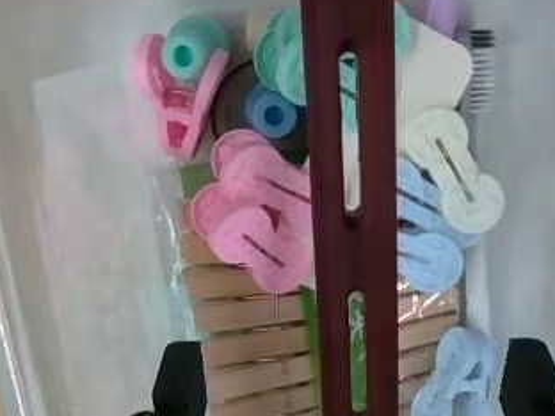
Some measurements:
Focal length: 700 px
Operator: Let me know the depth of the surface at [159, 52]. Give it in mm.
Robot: Looks like 305 mm.
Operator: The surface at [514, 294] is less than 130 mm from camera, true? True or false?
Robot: False
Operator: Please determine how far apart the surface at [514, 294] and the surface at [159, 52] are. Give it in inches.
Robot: Roughly 7.9 in.
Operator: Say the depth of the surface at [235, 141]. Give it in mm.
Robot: Roughly 288 mm from the viewpoint.
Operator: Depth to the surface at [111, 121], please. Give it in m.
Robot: That's 0.321 m.
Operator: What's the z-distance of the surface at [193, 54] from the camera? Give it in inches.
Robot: It's 11.7 in away.
